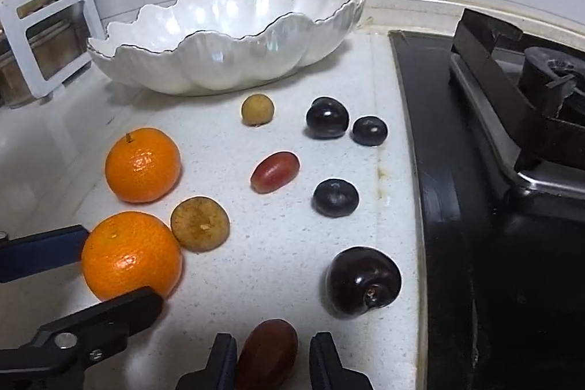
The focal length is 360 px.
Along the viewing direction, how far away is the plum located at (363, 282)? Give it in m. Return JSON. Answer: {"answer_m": 0.126}
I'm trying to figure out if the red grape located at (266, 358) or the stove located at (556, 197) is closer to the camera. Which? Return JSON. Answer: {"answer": "red grape"}
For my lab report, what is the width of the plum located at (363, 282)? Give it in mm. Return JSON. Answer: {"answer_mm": 29}
